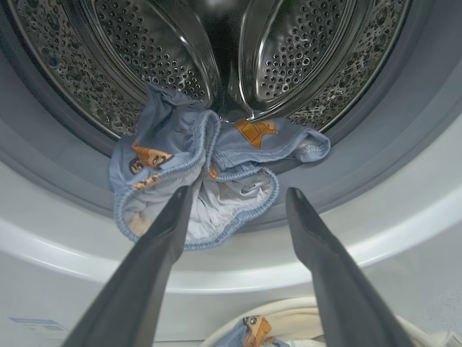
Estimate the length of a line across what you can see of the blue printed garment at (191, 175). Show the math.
Actual span ≈ 15.3 cm
Edges: (112, 154), (276, 198)
Apparent span = √((276 - 112)² + (198 - 154)²) = 170 px
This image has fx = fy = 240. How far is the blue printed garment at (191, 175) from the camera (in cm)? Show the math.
Depth = focal length · actual span / apparent span = 240 · 15.3 / 170 = 21.6 cm
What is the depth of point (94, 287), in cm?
24.6
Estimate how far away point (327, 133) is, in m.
0.23
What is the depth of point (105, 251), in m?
0.23
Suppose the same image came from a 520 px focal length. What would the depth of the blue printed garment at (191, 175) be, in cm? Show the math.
Depth = focal length · actual span / apparent span = 520 · 15.3 / 170 = 46.8 cm
